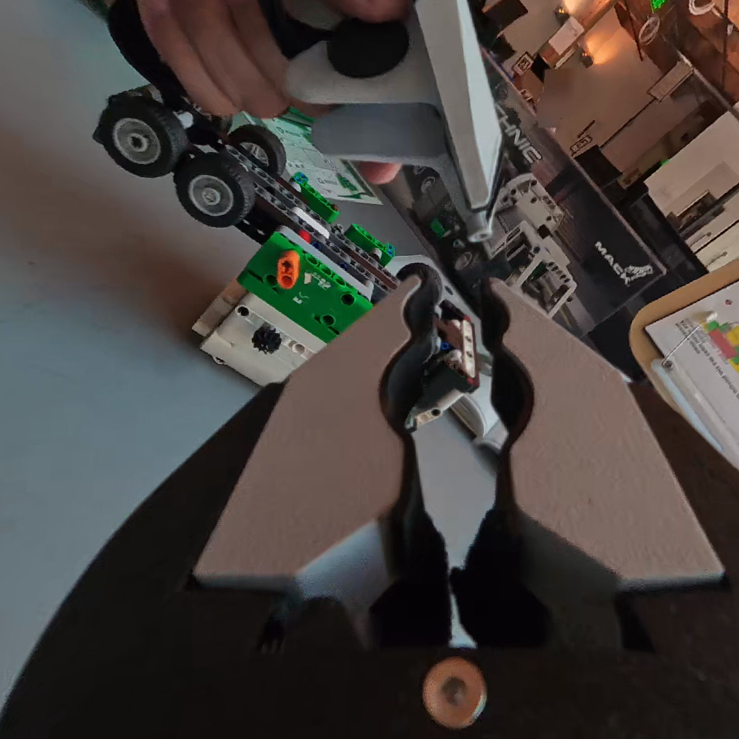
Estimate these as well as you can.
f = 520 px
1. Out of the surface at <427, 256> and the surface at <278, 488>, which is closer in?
The surface at <278, 488>
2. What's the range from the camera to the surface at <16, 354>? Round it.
24 cm
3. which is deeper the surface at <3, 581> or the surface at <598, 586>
The surface at <3, 581>
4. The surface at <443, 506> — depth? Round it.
35 cm
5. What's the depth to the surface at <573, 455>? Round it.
8 cm
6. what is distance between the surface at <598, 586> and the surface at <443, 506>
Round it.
29 cm
